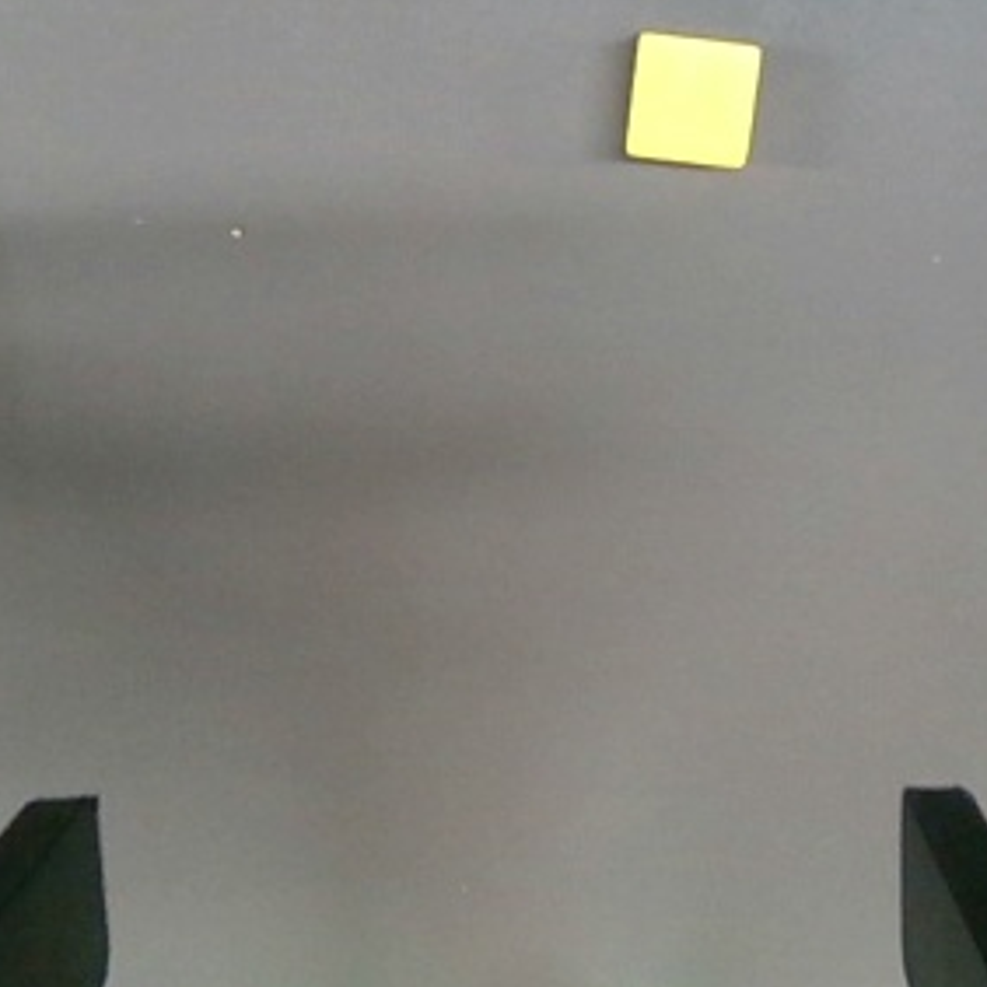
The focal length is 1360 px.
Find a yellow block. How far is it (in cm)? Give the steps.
Position in the image: (691, 89)
Edge pixels: (687, 161), (700, 39)
Span in the image = √((700 - 687)² + (161 - 39)²) = 123 px
Real span ≈ 4.9 cm
Depth = focal length · real span / span in the image = 1360 · 4.9 / 123 = 54.2 cm
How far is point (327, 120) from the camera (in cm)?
60.3
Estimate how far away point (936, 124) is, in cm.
59.2
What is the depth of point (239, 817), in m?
0.686
